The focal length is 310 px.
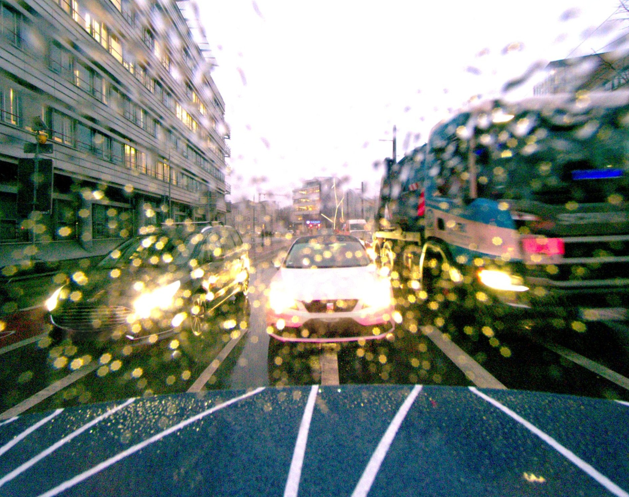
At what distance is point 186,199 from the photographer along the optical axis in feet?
101

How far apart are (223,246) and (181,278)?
2.11m

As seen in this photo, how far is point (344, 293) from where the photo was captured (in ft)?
13.2

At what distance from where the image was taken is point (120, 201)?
21260 millimetres

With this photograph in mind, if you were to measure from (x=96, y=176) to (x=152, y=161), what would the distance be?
24.5ft

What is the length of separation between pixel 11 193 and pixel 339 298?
1642 centimetres

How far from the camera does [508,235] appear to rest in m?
3.54

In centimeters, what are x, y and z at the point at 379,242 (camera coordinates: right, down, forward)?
(205, -20, 961)

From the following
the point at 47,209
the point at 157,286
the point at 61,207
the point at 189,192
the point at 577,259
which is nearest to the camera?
the point at 577,259

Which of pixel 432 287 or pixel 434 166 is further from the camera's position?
pixel 432 287

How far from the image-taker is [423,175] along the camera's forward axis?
5.89 meters

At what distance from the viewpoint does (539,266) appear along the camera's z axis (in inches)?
137

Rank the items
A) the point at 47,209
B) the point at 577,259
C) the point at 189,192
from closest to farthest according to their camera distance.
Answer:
the point at 577,259
the point at 47,209
the point at 189,192

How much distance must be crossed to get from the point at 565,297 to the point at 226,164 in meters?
49.9

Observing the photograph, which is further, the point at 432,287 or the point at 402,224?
the point at 402,224

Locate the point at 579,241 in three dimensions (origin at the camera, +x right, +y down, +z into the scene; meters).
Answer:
(3.00, -0.08, 3.44)

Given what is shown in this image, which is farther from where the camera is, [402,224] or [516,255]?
[402,224]

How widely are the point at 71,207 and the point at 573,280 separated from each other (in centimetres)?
2141

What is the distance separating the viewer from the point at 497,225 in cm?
354

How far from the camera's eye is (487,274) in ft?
12.1

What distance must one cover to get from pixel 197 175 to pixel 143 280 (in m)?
32.5

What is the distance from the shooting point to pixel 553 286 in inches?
136

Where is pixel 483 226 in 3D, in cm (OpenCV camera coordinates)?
(201, -26, 363)
